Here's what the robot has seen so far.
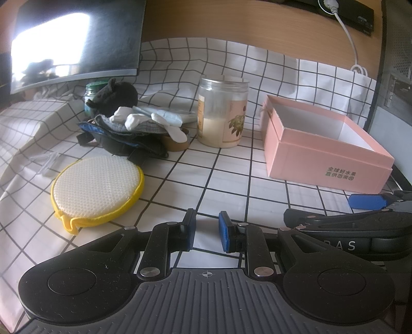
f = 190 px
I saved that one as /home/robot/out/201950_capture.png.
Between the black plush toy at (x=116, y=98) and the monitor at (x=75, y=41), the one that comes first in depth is the black plush toy.
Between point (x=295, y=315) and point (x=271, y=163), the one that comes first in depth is point (x=295, y=315).
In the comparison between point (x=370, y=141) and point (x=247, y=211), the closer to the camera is point (x=247, y=211).
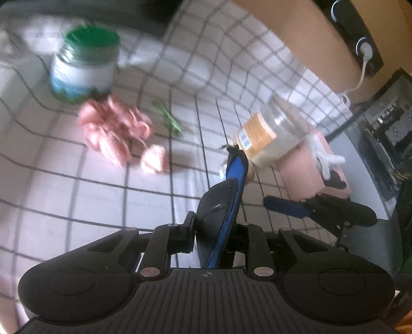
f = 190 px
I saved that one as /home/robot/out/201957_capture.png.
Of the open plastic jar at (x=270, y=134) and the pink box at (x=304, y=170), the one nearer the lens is the open plastic jar.
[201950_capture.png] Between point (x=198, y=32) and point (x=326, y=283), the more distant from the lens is point (x=198, y=32).
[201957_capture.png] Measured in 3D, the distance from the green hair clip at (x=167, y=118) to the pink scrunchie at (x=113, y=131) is 0.095 m.
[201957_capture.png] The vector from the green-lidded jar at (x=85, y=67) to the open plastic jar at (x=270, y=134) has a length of 0.227 m.
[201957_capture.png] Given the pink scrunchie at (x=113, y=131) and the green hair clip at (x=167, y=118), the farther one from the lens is the green hair clip.
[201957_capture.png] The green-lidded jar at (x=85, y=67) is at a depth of 0.138 m.
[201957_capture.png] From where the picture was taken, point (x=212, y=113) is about 0.321 m away.
